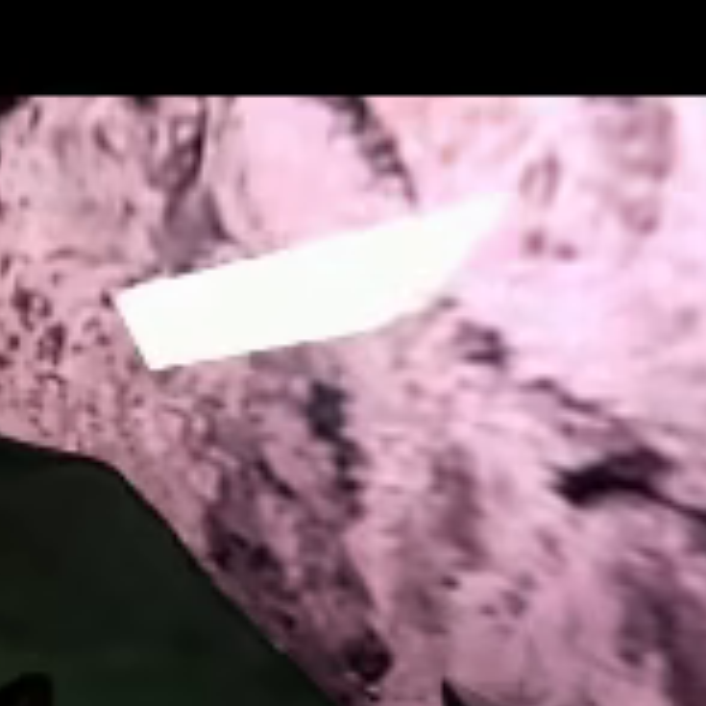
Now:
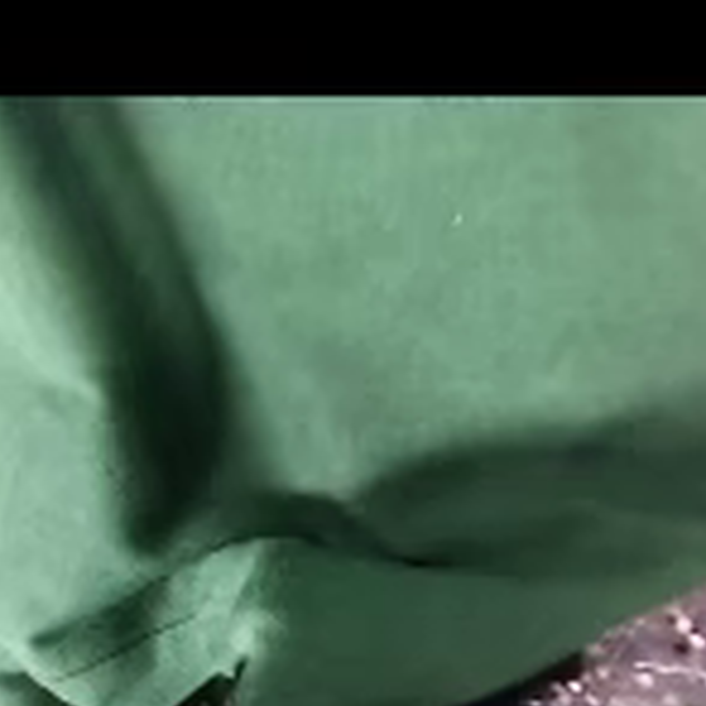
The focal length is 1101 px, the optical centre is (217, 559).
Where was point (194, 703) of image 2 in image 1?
on the gripper
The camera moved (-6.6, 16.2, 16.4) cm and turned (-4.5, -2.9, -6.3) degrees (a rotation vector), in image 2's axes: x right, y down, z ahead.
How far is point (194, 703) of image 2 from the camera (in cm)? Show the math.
In image 1: it moves with the camera, so can't triangulate
Depth by eye: about 15.0 cm
